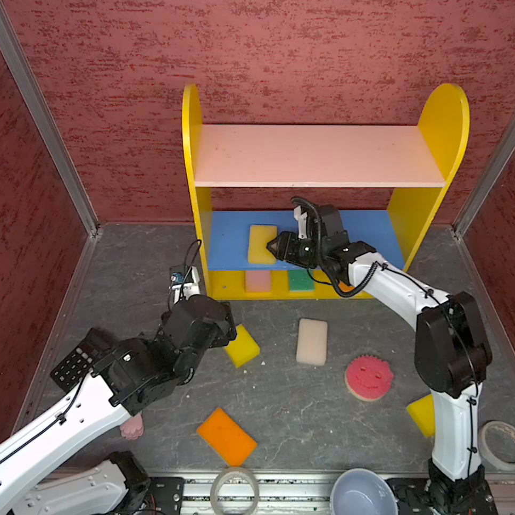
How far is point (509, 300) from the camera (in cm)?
104.5
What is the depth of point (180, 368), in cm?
53.4
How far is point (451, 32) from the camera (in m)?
0.83
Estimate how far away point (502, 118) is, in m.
0.99
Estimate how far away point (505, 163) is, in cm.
106.3
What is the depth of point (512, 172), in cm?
103.9
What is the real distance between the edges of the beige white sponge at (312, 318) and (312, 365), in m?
0.12
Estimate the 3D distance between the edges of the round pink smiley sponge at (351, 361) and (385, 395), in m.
0.10
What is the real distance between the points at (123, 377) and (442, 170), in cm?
69.8
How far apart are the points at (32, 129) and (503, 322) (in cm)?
134.3
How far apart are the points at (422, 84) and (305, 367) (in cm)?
73.4
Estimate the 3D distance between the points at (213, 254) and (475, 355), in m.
0.62
